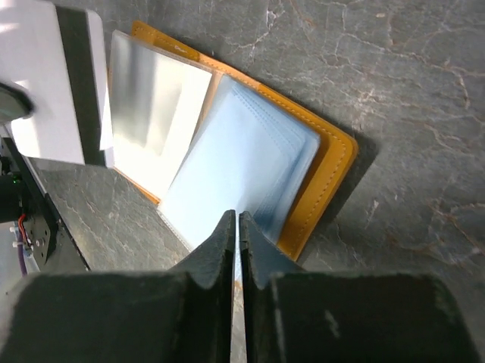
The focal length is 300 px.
Need to know: does aligning with the card holder @ 336,154 require a leftward move of the jaws?
Answer:
no
What's the distance from my viewpoint to the card holder @ 336,154, in centimeters? Use a full sentence.
Answer:
The card holder @ 336,154 lies at roughly 12.0 cm from the camera.
